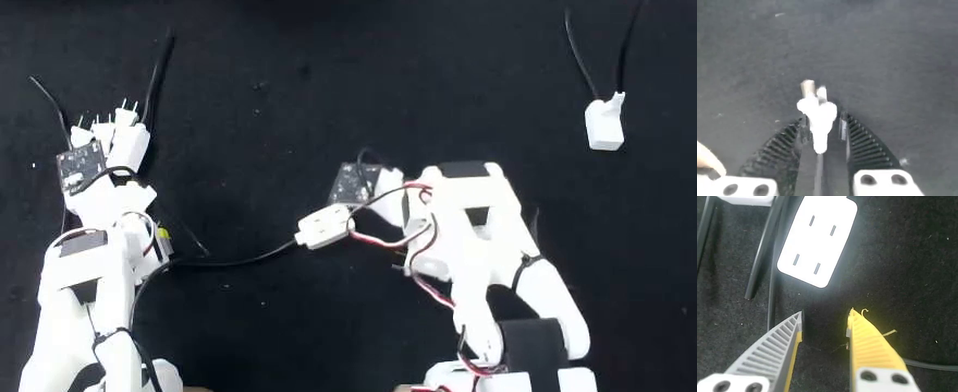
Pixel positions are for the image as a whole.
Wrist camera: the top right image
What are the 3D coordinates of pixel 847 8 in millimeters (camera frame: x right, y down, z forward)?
(11, -44, 95)

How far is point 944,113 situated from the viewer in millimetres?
120

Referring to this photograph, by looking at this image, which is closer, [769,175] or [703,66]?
[769,175]

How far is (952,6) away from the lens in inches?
3.59

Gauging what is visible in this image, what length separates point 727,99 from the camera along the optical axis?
125mm

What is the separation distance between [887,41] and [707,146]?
0.495ft

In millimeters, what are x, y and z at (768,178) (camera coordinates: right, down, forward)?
(-24, 35, 78)

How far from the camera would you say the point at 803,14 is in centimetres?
9.7

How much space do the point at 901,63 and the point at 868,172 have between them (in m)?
0.063

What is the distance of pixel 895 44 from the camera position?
0.102 m

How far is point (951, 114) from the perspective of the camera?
0.396 ft

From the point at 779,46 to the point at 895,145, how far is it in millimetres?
104

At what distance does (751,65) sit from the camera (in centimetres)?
11.2

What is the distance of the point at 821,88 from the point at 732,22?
0.062 meters

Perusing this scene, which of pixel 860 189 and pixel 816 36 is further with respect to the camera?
pixel 816 36

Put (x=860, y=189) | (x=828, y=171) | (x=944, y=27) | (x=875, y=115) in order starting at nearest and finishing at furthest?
(x=860, y=189) < (x=944, y=27) < (x=875, y=115) < (x=828, y=171)

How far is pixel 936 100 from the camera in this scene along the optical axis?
0.381ft
